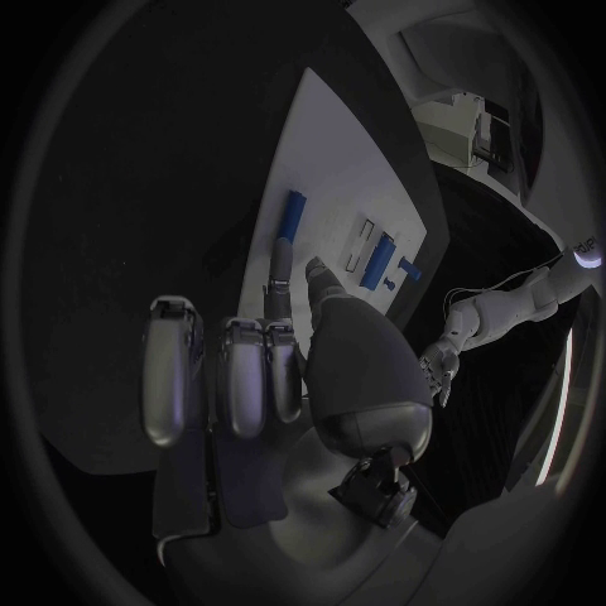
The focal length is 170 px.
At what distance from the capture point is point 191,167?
8.7 centimetres

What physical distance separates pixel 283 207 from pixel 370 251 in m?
0.131

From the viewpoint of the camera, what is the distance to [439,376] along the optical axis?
0.348 meters

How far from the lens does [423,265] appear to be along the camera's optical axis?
44.3cm

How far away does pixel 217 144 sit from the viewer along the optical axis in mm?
88

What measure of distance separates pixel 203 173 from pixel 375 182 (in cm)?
18.4

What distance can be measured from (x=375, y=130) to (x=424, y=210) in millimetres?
232

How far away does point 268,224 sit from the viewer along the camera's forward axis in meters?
0.134

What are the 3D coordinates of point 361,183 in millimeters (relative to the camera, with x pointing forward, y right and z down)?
(165, 70, -107)

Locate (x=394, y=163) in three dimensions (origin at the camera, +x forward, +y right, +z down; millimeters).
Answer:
(179, 129, -150)

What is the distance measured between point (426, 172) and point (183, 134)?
0.362 metres

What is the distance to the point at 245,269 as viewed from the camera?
0.476ft

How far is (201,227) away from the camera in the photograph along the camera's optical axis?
0.110 metres

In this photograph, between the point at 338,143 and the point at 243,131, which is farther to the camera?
the point at 338,143

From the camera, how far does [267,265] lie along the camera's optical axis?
0.152 meters

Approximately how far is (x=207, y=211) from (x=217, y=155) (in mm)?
33

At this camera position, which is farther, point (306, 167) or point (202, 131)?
point (306, 167)

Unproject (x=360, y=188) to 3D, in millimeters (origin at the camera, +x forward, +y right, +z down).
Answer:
(168, 69, -103)

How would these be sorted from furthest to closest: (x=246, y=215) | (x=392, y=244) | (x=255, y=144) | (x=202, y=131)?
(x=392, y=244) > (x=246, y=215) > (x=255, y=144) > (x=202, y=131)

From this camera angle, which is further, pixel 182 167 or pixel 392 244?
pixel 392 244

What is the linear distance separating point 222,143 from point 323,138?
0.275ft

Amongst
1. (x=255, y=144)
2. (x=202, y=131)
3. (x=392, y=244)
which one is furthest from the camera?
(x=392, y=244)

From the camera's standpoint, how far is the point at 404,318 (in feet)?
1.952
